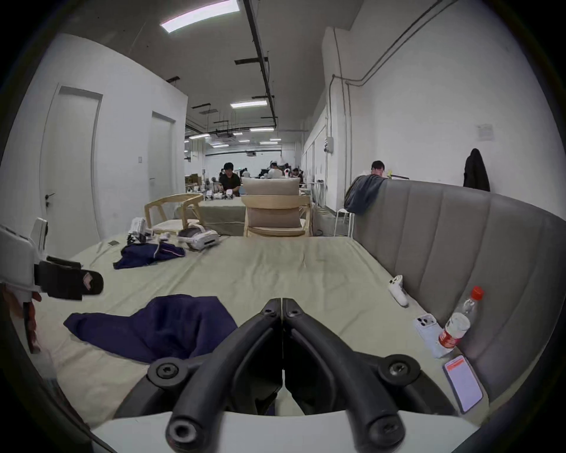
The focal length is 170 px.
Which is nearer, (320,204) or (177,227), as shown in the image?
(177,227)

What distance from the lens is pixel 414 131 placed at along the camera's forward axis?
5.074 ft

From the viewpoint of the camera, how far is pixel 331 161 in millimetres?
3780

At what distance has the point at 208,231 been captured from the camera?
875 mm

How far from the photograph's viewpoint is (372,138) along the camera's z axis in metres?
2.748

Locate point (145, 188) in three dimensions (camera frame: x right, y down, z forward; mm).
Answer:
(-2394, -677, 2220)

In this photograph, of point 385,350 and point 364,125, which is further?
point 364,125

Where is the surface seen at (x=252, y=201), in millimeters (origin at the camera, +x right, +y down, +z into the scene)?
(-217, -179, 1159)

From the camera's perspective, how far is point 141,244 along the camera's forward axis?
25.47 inches

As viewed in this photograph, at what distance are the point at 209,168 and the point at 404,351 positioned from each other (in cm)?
824.7

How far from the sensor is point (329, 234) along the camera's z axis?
2.578 m

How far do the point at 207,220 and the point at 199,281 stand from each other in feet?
5.687

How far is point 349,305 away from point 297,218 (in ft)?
2.859

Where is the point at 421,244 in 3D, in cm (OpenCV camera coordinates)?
(43.6, 5.4, 41.0)

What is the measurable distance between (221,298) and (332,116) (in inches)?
170.18

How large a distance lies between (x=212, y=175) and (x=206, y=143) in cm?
159.2

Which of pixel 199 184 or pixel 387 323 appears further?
pixel 199 184

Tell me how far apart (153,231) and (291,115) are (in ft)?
26.369

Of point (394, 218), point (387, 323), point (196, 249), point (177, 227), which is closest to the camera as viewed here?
point (387, 323)

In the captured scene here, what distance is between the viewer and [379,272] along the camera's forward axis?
600mm

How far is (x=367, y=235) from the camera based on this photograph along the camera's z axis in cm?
79.3

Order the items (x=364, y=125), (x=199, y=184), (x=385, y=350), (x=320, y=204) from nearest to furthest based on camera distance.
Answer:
(x=385, y=350), (x=364, y=125), (x=320, y=204), (x=199, y=184)

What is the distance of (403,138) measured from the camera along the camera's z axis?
1.835 meters
